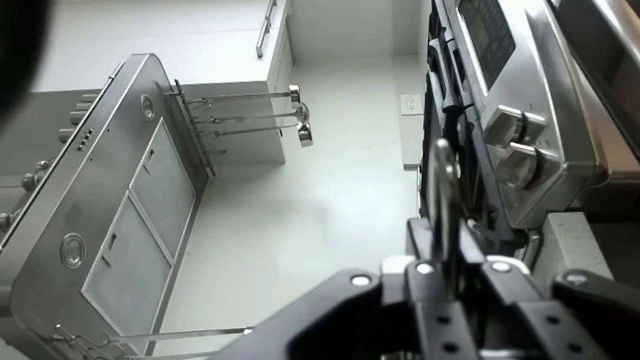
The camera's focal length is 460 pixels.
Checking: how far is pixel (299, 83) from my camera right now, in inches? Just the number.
75.2

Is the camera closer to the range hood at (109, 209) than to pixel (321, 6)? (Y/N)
Y

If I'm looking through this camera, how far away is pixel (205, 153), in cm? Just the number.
147.6

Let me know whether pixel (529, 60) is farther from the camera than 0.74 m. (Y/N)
N

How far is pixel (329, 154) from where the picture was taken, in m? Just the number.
1.602

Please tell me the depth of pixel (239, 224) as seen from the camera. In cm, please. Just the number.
142.1

